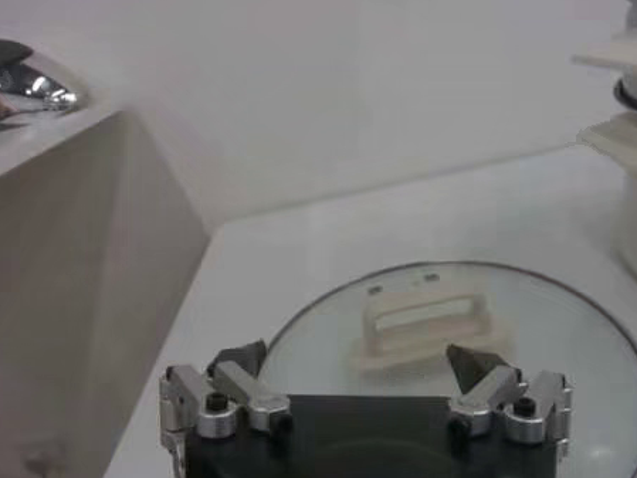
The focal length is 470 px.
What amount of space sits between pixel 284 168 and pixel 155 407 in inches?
14.82

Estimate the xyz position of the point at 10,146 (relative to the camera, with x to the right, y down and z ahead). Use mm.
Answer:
(-274, -82, 425)

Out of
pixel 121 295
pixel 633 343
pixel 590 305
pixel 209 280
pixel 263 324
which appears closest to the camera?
pixel 633 343

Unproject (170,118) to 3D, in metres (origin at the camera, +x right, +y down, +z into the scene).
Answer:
(-0.197, -0.161, 0.631)

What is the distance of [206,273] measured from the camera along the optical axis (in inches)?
21.99

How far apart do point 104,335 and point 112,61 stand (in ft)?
1.477

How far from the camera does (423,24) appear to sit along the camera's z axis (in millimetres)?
570

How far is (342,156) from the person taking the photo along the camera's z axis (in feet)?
2.135

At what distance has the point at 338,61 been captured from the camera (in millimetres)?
593

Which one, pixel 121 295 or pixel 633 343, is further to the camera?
pixel 121 295

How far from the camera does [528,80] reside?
23.52 inches

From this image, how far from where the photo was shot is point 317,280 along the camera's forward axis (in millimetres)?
488

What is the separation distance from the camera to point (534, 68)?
591 mm

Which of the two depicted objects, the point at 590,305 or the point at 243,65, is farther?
the point at 243,65

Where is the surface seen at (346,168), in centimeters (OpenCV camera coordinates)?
(4.1, -10.0, 65.8)

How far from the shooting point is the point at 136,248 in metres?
0.725

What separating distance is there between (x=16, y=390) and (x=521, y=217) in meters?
0.901

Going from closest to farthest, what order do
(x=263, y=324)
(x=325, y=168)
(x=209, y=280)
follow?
(x=263, y=324), (x=209, y=280), (x=325, y=168)

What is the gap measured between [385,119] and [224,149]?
22.3cm

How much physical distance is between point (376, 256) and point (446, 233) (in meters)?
0.082

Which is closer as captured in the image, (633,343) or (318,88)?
(633,343)

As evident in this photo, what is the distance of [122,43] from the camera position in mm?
588

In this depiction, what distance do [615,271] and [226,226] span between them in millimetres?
480
